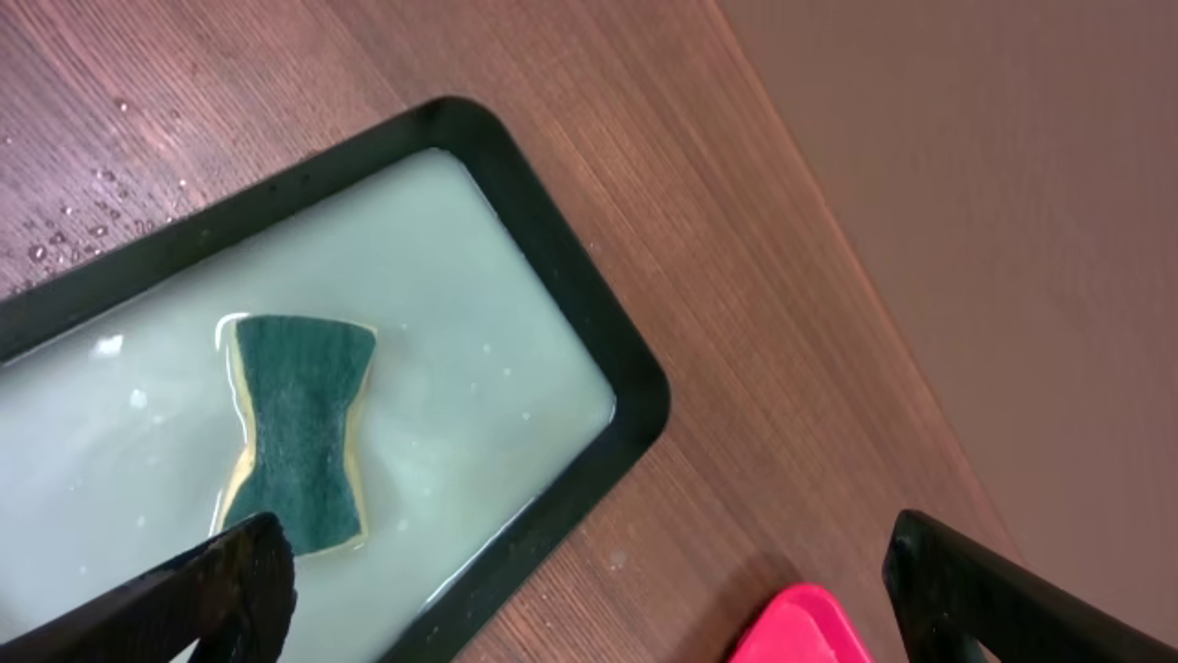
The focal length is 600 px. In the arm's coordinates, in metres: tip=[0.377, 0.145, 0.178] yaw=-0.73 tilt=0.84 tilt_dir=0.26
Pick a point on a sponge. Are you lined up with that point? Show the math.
Sponge: pixel (300, 358)
Spot straight below the gripper: (355, 490)
Gap right in the image: about -0.030 m
Gap up in the image: about 0.050 m
Image right, in the arm's axes = (cos(yaw), sin(yaw)) = (cos(-0.73), sin(-0.73)) = (0.745, -0.667)
Image up, in the arm's axes = (-sin(yaw), cos(yaw)) = (0.667, 0.745)
Move = gap right * image right + gap up * image up = -0.030 * (0.745, -0.667) + 0.050 * (0.667, 0.745) = (0.011, 0.057) m
Target = tip + move = (0.377, 0.145) + (0.011, 0.057) = (0.388, 0.202) m
Distance to move = sqrt(0.011^2 + 0.057^2) = 0.058 m
Lined up (within 0.02 m)? 0.058 >= 0.02, so no
